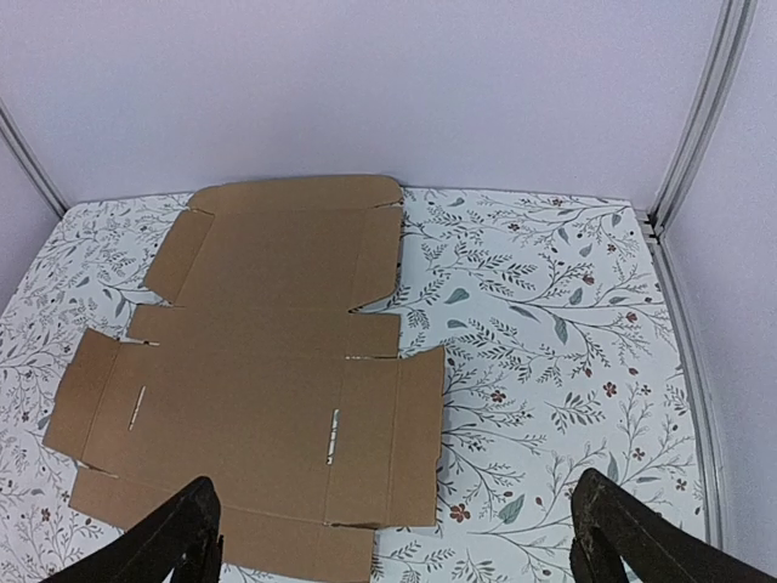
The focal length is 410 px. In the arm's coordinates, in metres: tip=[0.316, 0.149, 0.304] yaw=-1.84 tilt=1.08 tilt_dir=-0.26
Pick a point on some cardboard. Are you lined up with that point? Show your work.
Cardboard: pixel (260, 388)
Spot straight below the gripper: (406, 544)
Offset right in the picture ≈ -0.157 m
Offset up in the picture ≈ 0.167 m
Picture right, in the arm's axes = (cos(yaw), sin(yaw)) = (cos(-1.84), sin(-1.84)) = (-0.266, -0.964)
Picture up, in the arm's axes = (-sin(yaw), cos(yaw)) = (0.964, -0.266)
Move = offset right * picture right + offset up * picture up = -0.157 * (-0.266, -0.964) + 0.167 * (0.964, -0.266) = (0.203, 0.107) m
Target = tip + move = (0.316, 0.149) + (0.203, 0.107) = (0.519, 0.256) m
Distance to move = sqrt(0.203^2 + 0.107^2) = 0.229 m
Lined up (within 0.02 m)? 0.229 >= 0.02, so no
